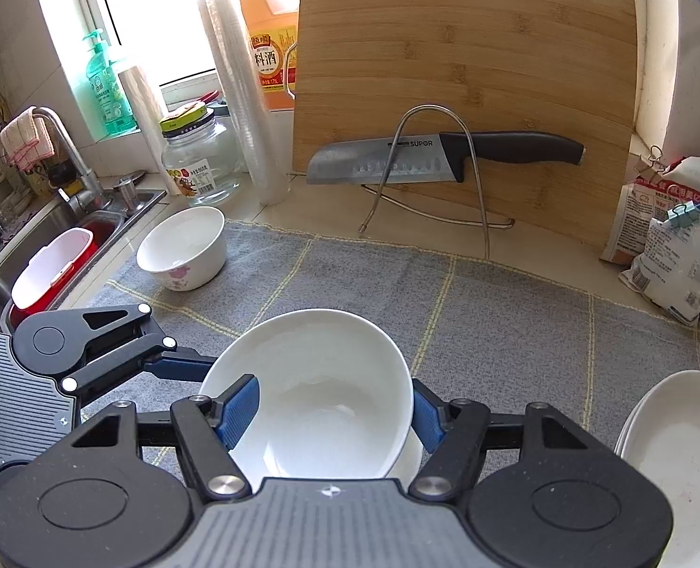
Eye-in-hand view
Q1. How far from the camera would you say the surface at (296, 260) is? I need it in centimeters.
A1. 37 cm

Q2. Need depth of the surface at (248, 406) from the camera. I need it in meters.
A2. 0.11 m

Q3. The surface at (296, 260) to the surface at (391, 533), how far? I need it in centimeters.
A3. 34 cm

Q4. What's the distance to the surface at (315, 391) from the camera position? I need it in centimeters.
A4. 16 cm

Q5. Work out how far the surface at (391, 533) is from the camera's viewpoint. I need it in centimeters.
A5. 4 cm

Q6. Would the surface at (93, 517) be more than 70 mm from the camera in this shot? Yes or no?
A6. no

